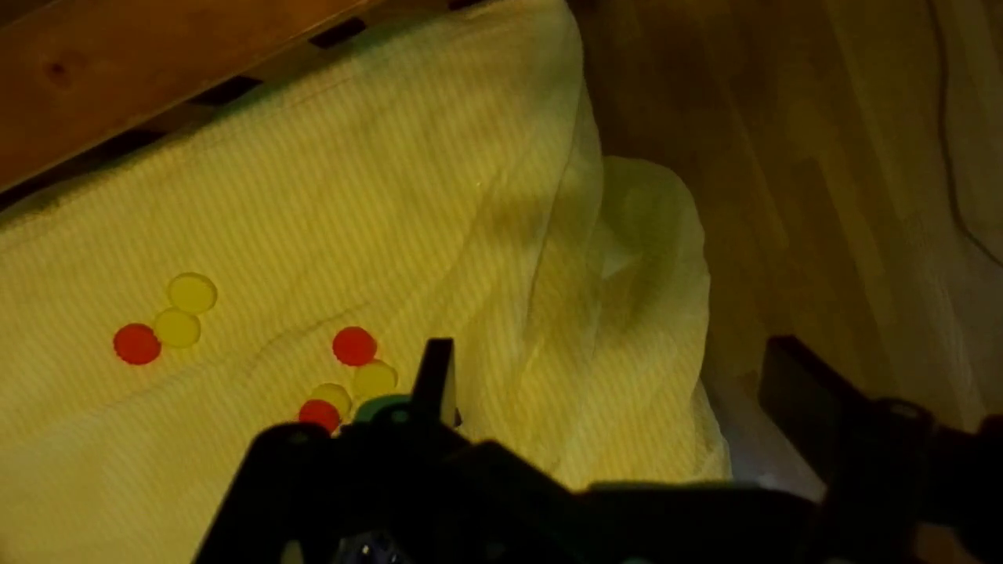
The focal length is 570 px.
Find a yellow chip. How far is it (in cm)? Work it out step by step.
Location: (190, 288)
Edge pixels: (169, 287), (215, 299)
Size in the image = √((215 - 169)² + (299 - 287)²) = 48 px
Actual size ≈ 3.3 cm
Depth = focal length × actual size / size in the image = 570 × 3.3 / 48 = 39.2 cm
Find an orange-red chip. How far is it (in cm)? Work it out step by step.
Location: (137, 343)
Edge pixels: (125, 325), (147, 363)
Size in the image = √((147 - 125)² + (363 - 325)²) = 44 px
Actual size ≈ 3.2 cm
Depth = focal length × actual size / size in the image = 570 × 3.2 / 44 = 41.5 cm
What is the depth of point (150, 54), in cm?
31.8
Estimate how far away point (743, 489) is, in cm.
9.7
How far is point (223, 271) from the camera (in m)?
0.419
